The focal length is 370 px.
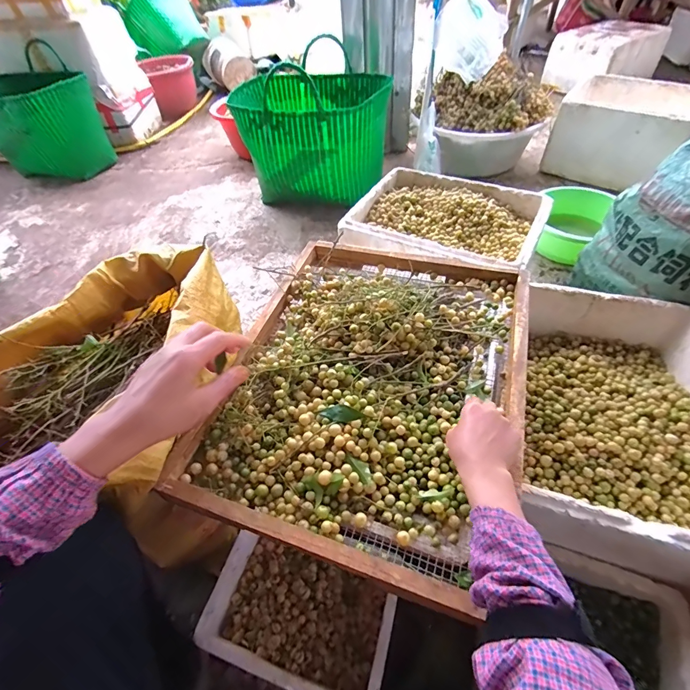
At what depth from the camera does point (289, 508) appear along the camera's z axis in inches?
18.88

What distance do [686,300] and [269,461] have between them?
0.85m

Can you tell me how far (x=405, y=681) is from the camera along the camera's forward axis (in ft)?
1.98

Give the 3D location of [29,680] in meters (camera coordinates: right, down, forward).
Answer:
(-0.574, 0.610, 0.666)

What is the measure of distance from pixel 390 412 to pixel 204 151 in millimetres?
2443

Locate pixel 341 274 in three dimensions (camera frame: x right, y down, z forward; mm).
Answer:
(-7, -146, 760)

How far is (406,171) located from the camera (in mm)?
1209

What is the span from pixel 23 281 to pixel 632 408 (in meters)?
2.10

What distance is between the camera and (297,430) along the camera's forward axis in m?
0.54

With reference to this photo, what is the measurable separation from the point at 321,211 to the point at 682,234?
4.085 ft

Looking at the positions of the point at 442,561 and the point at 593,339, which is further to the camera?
the point at 593,339

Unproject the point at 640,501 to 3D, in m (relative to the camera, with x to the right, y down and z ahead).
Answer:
(0.473, 0.251, 0.588)

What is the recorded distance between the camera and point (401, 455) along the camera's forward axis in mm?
522

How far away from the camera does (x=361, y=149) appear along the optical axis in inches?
56.76

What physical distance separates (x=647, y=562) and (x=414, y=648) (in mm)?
392

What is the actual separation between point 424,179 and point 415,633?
3.880ft

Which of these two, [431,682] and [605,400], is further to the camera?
[605,400]

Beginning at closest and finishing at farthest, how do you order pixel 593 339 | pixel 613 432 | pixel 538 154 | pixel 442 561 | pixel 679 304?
1. pixel 442 561
2. pixel 613 432
3. pixel 679 304
4. pixel 593 339
5. pixel 538 154

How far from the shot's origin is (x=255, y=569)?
68.0cm

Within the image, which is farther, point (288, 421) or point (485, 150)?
point (485, 150)

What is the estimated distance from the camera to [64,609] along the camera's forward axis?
71.5cm

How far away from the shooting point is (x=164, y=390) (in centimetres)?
32.0

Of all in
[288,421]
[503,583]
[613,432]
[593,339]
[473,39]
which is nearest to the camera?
[503,583]
